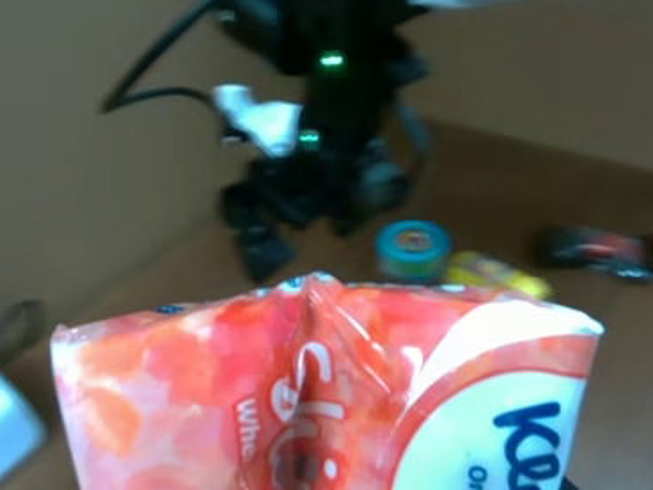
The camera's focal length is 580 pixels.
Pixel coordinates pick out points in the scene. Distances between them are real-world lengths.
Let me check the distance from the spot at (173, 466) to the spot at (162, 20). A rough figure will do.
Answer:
It comes to 68 cm.
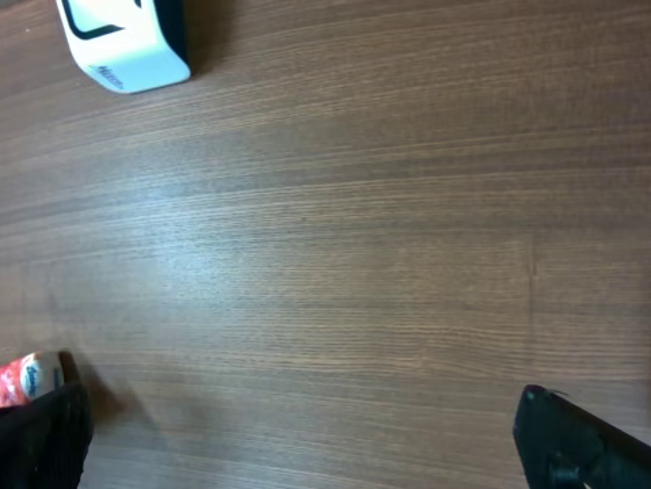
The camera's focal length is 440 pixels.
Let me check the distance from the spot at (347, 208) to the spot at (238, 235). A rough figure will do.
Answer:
It comes to 10 cm.
